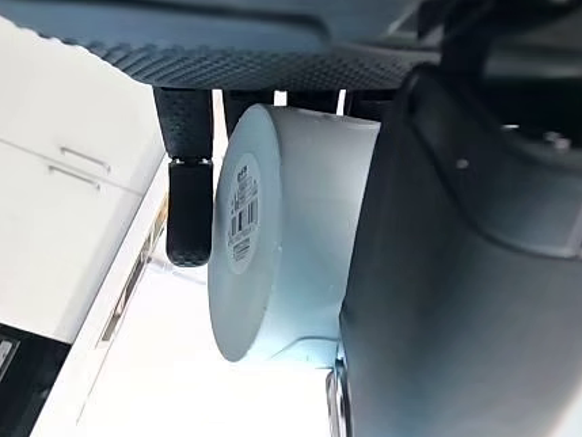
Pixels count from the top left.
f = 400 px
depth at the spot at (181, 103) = 127 millimetres
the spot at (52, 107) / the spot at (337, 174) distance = 1215 millimetres
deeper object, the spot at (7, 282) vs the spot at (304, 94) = the spot at (7, 282)
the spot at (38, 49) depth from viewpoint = 1094 millimetres
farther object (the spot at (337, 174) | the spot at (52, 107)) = the spot at (52, 107)
